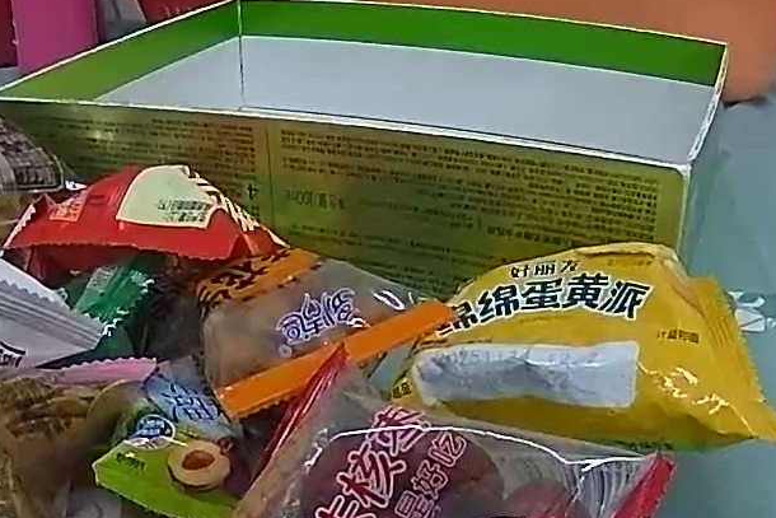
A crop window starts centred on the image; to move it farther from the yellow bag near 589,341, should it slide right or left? left
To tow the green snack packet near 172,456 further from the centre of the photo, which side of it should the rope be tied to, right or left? left
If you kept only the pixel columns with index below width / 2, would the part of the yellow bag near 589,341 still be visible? no
